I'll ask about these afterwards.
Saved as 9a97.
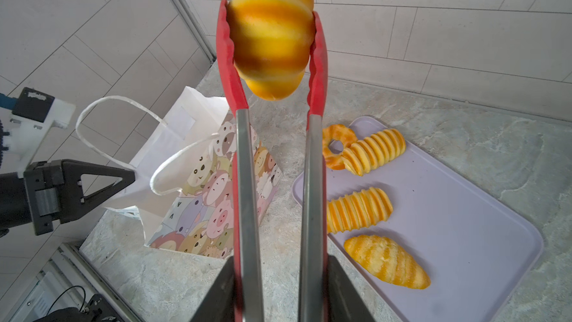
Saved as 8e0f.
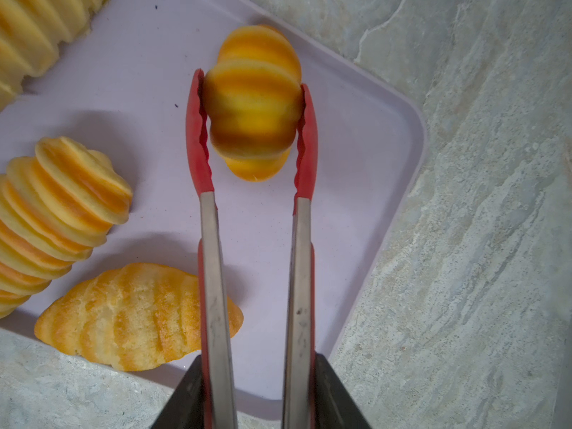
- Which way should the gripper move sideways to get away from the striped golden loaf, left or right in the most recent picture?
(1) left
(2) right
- (2)
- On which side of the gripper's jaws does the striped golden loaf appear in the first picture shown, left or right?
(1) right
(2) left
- (1)
